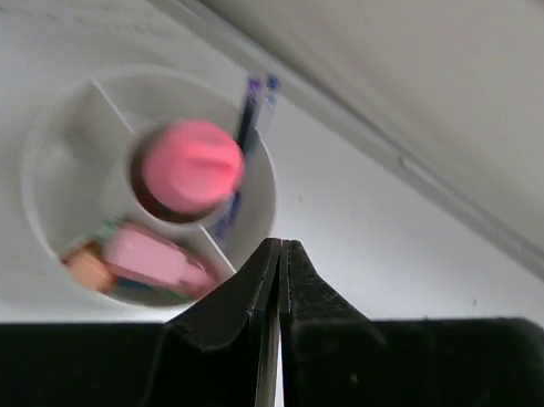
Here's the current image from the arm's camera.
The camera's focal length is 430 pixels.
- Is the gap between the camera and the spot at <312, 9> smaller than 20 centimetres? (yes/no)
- No.
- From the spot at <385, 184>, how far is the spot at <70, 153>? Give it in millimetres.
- Somewhere around 320 millimetres.
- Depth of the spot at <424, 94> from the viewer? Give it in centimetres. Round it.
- The camera is 43 centimetres from the spot at <424, 94>.
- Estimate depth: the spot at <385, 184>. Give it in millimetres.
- Around 484 millimetres.
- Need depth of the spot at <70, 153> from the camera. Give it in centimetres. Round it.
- Around 31 centimetres.
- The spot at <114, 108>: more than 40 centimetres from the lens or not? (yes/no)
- No.
